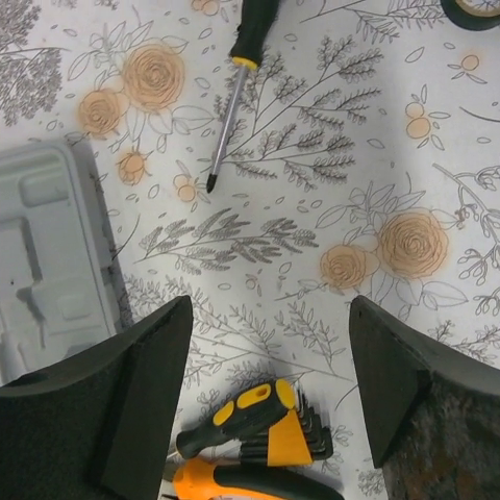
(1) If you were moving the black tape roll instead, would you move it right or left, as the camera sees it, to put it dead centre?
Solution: left
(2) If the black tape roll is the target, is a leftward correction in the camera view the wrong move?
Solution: yes
